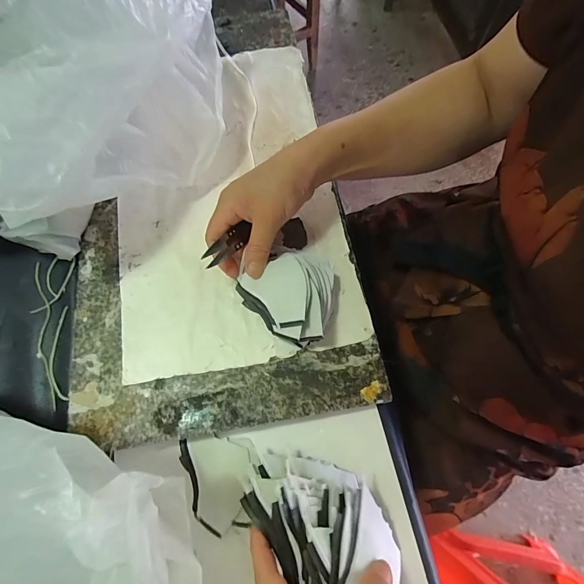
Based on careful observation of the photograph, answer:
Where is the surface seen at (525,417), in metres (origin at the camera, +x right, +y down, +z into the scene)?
(0.250, 0.134, 0.368)

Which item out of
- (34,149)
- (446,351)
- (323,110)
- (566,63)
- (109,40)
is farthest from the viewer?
(323,110)

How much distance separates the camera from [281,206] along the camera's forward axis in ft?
1.032

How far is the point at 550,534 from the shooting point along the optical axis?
0.919 meters

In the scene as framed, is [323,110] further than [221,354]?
Yes

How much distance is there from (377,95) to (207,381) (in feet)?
5.229

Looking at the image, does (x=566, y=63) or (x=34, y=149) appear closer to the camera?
(x=566, y=63)

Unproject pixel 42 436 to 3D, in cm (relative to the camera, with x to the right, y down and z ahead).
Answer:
(-16.5, 9.6, 22.3)

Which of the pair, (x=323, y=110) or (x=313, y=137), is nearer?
(x=313, y=137)

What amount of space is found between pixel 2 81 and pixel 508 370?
514 mm

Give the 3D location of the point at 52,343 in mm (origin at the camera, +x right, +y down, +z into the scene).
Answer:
(-255, 55, 358)

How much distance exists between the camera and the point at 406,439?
42.4 centimetres

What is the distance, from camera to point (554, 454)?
0.404 meters

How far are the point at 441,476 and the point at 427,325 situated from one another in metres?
0.187

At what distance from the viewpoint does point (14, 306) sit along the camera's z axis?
0.379 meters

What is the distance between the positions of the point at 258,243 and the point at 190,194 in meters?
0.135

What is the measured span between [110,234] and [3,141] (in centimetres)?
14.6

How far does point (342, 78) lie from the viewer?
5.074ft

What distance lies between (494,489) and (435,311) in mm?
251

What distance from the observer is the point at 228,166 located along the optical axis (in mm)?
417

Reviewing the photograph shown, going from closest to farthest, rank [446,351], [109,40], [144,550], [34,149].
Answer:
[144,550]
[34,149]
[109,40]
[446,351]

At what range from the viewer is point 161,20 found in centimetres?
34.5

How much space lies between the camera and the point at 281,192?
31.2 cm
